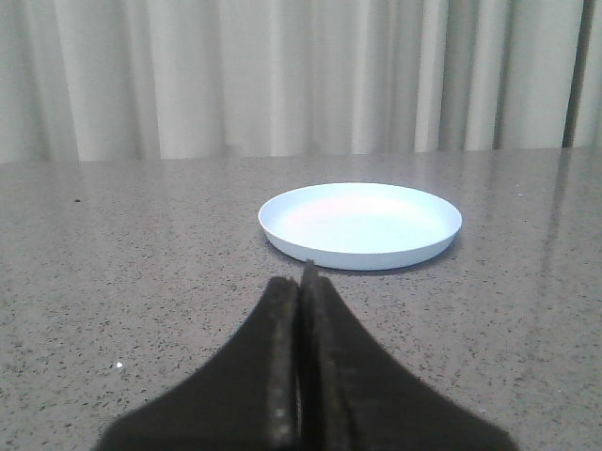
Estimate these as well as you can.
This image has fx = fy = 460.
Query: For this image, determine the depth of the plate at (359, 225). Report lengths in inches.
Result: 17.8 in
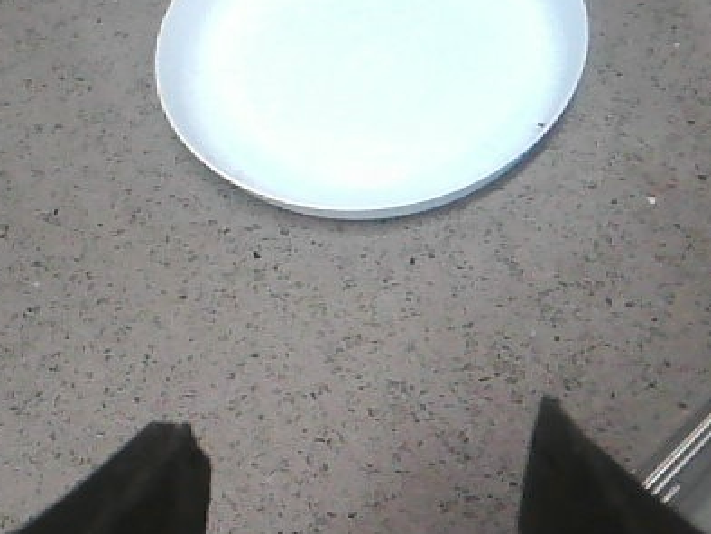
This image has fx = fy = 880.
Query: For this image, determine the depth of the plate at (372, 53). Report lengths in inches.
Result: 15.5 in
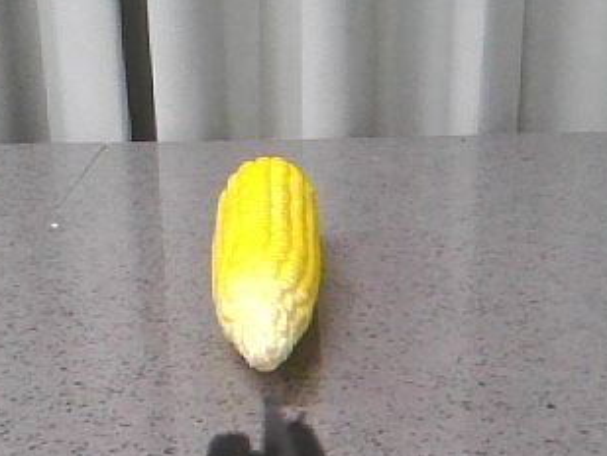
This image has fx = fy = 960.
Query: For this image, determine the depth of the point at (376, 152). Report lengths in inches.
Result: 27.9 in
